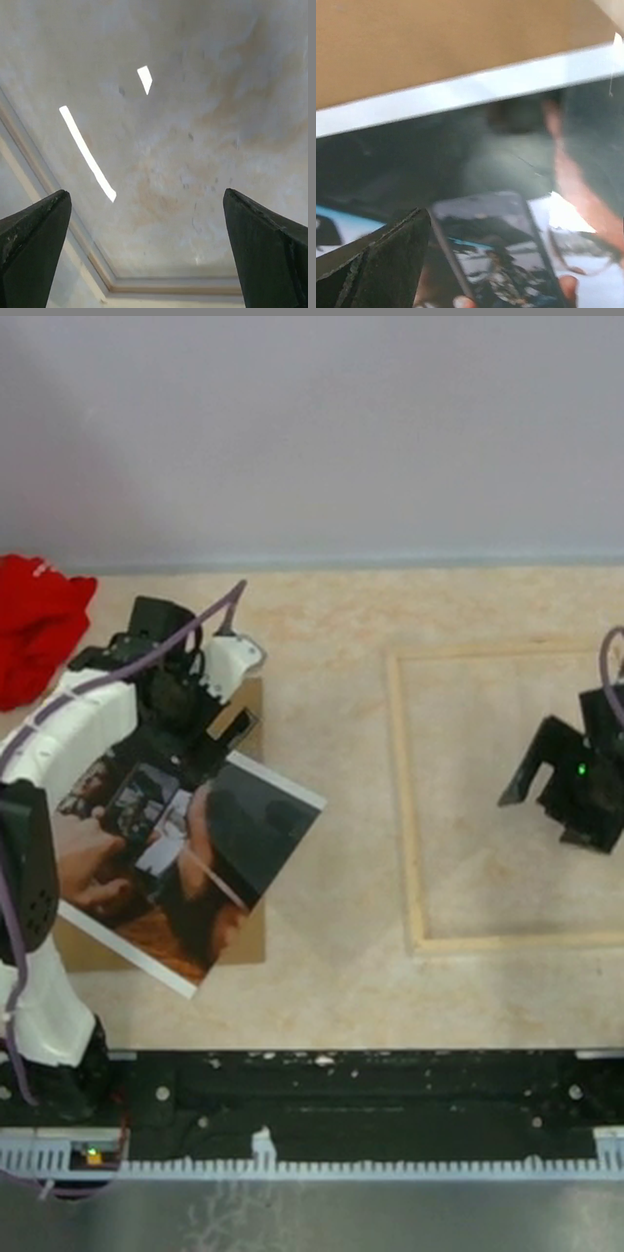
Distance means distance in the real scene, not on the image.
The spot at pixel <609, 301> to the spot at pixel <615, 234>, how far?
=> Around 5.6 centimetres
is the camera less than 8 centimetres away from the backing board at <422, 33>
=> No
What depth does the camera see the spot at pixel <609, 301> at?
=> Around 22.5 centimetres
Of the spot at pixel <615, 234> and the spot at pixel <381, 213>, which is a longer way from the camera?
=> The spot at pixel <381, 213>
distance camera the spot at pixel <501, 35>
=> Around 18.4 centimetres
